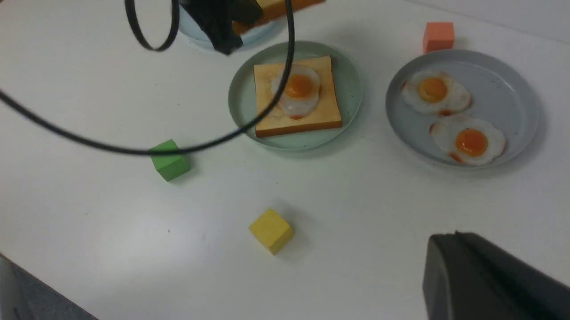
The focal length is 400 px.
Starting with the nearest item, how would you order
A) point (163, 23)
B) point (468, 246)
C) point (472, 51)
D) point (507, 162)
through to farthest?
point (468, 246) → point (507, 162) → point (472, 51) → point (163, 23)

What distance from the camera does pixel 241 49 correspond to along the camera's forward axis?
2.087 feet

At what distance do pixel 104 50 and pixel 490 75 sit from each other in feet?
1.945

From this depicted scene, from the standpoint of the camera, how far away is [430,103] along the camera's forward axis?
54.3 centimetres

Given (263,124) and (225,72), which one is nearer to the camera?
(263,124)

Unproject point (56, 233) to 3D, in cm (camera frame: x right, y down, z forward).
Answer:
(-30.3, 8.4, 51.9)

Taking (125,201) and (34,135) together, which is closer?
(125,201)

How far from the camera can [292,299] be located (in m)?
0.451

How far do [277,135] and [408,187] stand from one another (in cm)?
18.4

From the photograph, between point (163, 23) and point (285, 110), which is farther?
point (163, 23)

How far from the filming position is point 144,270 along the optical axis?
19.05 inches

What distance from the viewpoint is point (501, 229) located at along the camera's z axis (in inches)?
18.26

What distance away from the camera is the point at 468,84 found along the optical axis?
555 millimetres

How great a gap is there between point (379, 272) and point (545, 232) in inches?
7.59

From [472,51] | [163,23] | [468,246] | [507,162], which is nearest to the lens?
[468,246]

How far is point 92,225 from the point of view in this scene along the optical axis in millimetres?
519

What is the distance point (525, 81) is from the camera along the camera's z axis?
528 millimetres

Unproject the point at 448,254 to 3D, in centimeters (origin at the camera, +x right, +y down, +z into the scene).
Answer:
(3.7, 2.1, 9.6)

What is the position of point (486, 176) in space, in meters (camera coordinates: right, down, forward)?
(0.236, 0.011, 0.496)

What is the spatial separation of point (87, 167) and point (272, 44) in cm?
32.6

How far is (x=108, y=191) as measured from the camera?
0.540 metres

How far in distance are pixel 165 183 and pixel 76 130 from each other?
0.175m

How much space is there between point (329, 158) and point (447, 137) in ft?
0.501
